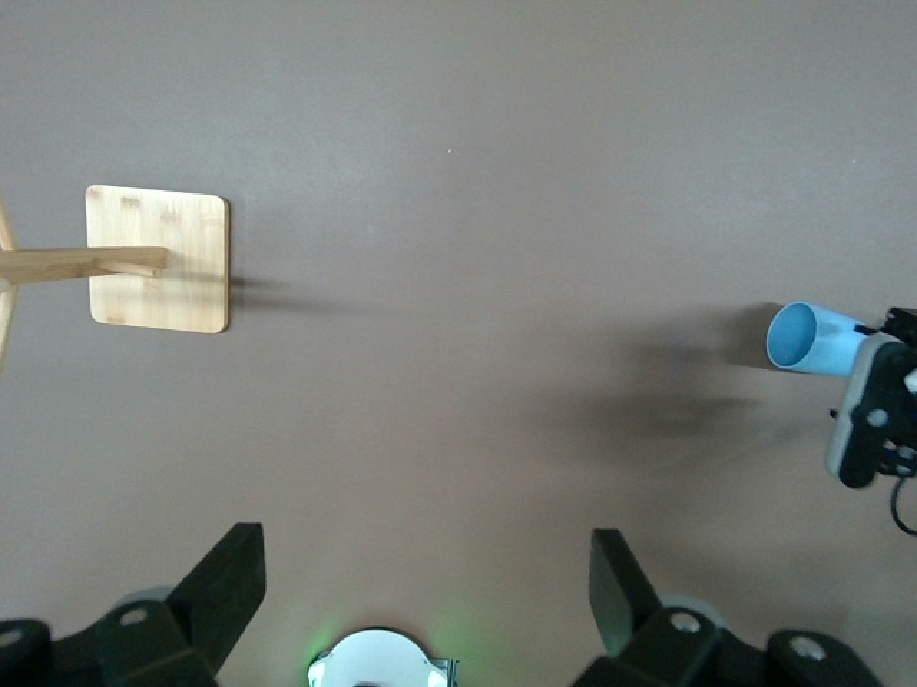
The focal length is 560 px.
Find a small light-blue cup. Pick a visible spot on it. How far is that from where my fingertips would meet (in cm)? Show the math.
Where the fingertips would meet: pixel (428, 559), depth ≈ 16.4 cm
Small light-blue cup: pixel (813, 339), depth ≈ 60.5 cm
Ahead = object depth - fingertip depth = 60.5 - 16.4 = 44.1 cm
Right of the fingertips ≈ 39.5 cm
Down from the fingertips ≈ -7.3 cm
Distance = sqrt(ahead^2 + right^2 + down^2) = sqrt(44.1^2 + 39.5^2 + (-7.3)^2) = 59.7 cm
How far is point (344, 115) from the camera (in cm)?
61.5
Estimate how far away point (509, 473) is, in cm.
69.6
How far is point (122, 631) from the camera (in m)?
0.103
